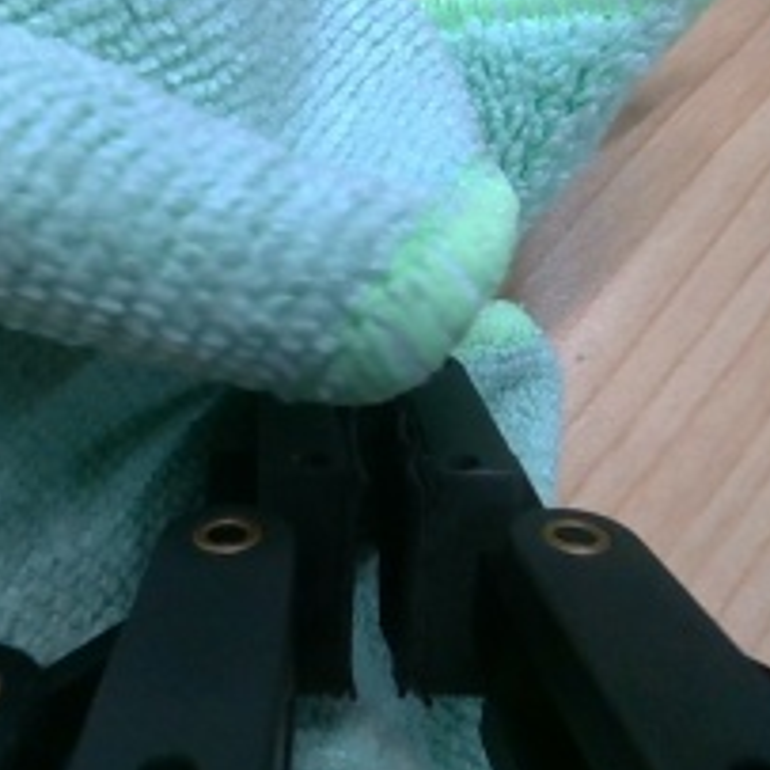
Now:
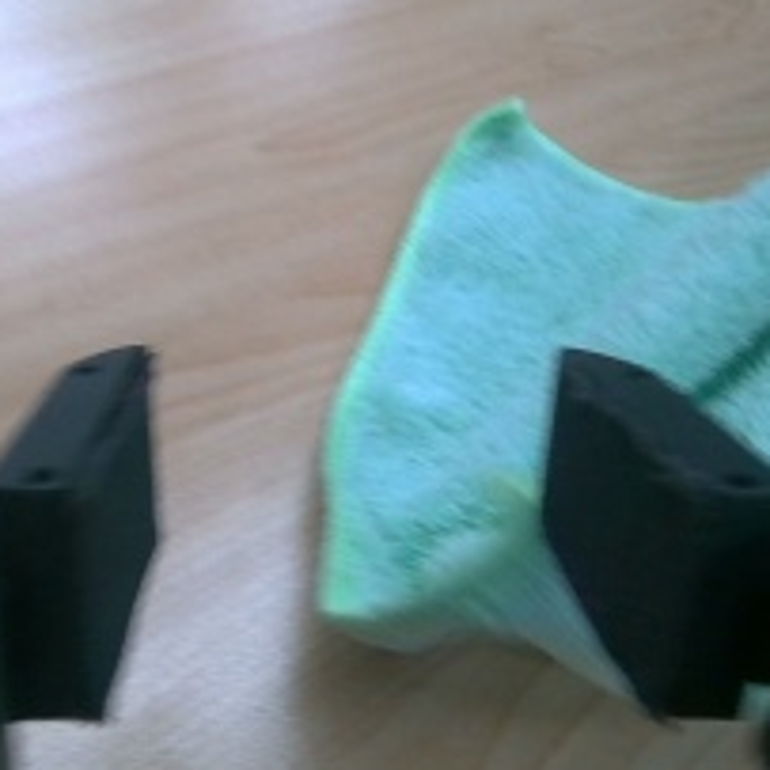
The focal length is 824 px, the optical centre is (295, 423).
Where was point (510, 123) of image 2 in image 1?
out of view
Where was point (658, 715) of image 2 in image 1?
on the gripper
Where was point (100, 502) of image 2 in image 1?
on the gripper
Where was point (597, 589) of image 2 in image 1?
on the gripper
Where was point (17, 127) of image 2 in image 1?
out of view
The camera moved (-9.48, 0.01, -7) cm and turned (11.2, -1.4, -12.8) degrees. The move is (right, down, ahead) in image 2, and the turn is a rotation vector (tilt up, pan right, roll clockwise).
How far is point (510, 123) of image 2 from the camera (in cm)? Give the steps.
Same point in image 1: out of view, so can't triangulate
Estimated depth ~ 25.2 cm
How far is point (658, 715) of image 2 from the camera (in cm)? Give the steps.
Same point in image 1: it moves with the camera, so can't triangulate
Estimated depth ~ 8.2 cm
